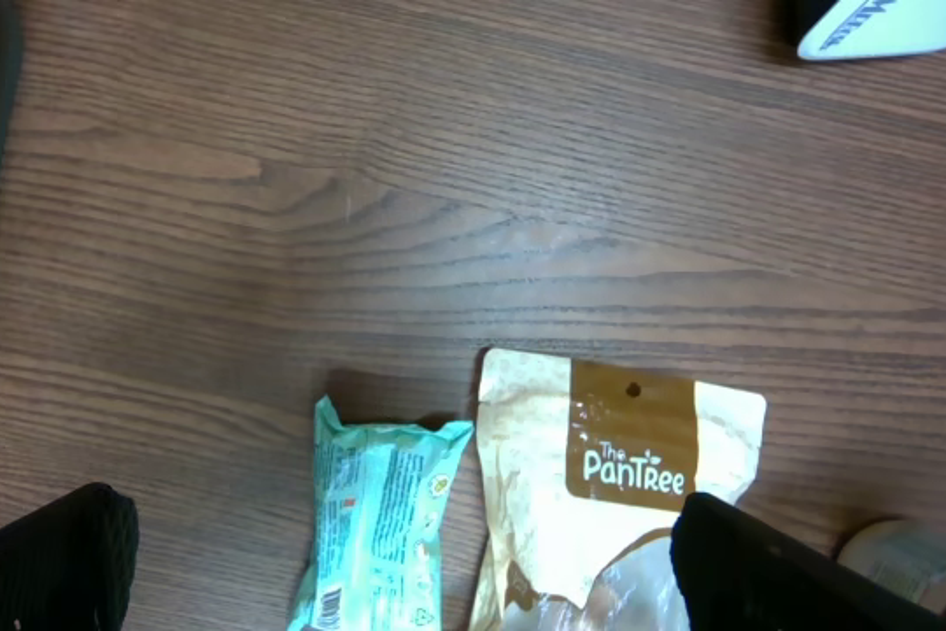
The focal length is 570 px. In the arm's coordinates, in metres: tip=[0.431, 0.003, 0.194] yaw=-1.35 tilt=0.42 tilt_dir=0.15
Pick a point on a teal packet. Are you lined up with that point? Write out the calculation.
Teal packet: pixel (384, 465)
Where the gripper would land: (384, 367)
Error right in the picture ~ 0.000 m
Error up in the picture ~ -0.042 m
Picture right, in the arm's axes = (cos(yaw), sin(yaw)) = (cos(-1.35), sin(-1.35)) = (0.219, -0.976)
Picture up, in the arm's axes = (-sin(yaw), cos(yaw)) = (0.976, 0.219)
Move = error right * picture right + error up * picture up = 0.000 * (0.219, -0.976) + (-0.042) * (0.976, 0.219) = (-0.041, -0.009) m
Target = tip + move = (0.431, 0.003) + (-0.041, -0.009) = (0.390, -0.006) m
Length of the move = sqrt((-0.041)**2 + (-0.009)**2) = 0.042 m
Lined up (within 0.02 m)? 0.042 >= 0.02, so no
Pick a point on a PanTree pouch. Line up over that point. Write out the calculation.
PanTree pouch: pixel (605, 439)
Where the gripper would land: (384, 367)
Error right in the picture ~ 0.107 m
Error up in the picture ~ -0.031 m
Picture right, in the arm's axes = (cos(yaw), sin(yaw)) = (cos(-1.35), sin(-1.35)) = (0.219, -0.976)
Picture up, in the arm's axes = (-sin(yaw), cos(yaw)) = (0.976, 0.219)
Move = error right * picture right + error up * picture up = 0.107 * (0.219, -0.976) + (-0.031) * (0.976, 0.219) = (-0.007, -0.111) m
Target = tip + move = (0.431, 0.003) + (-0.007, -0.111) = (0.424, -0.108) m
Length of the move = sqrt((-0.007)**2 + (-0.111)**2) = 0.111 m
Lined up to begin with (within 0.02 m)? 0.111 >= 0.02, so no
